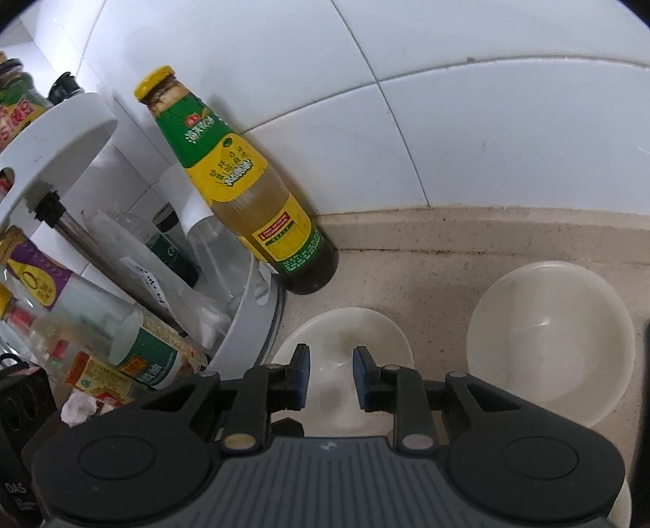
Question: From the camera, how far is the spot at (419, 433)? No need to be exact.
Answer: approximately 2 in

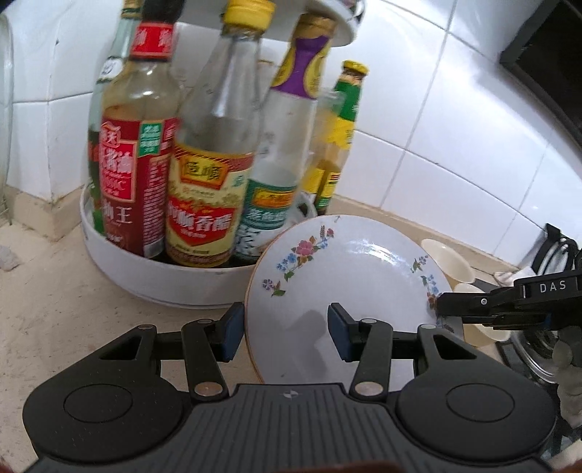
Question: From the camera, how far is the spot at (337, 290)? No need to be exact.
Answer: approximately 7 in

